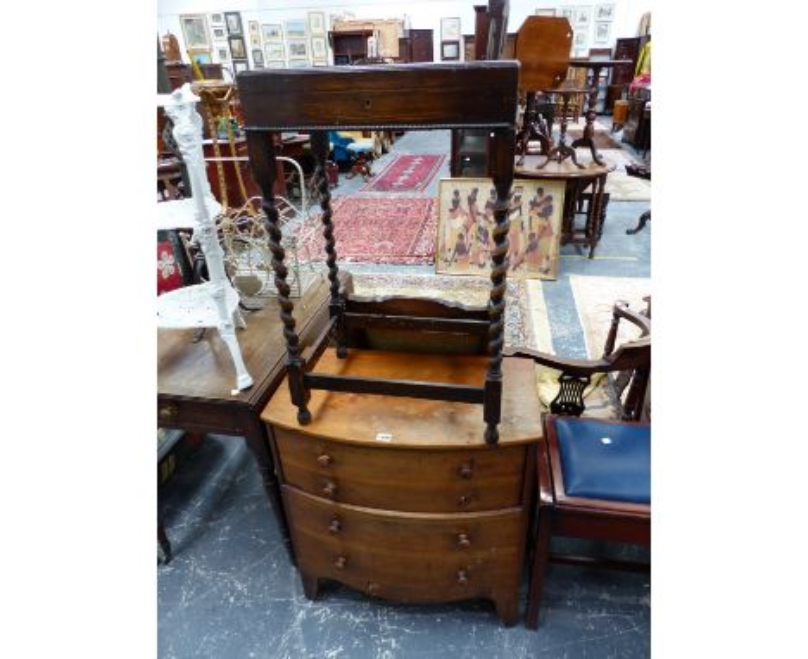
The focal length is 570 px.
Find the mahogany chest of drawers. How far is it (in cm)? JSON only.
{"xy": [408, 482], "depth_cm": 144.5}
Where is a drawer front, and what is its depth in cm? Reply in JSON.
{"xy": [404, 475], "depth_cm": 143.4}
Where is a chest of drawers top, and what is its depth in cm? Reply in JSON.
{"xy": [413, 411], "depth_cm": 146.7}
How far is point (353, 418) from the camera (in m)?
1.460
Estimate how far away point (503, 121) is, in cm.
106.8
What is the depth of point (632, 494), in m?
1.445
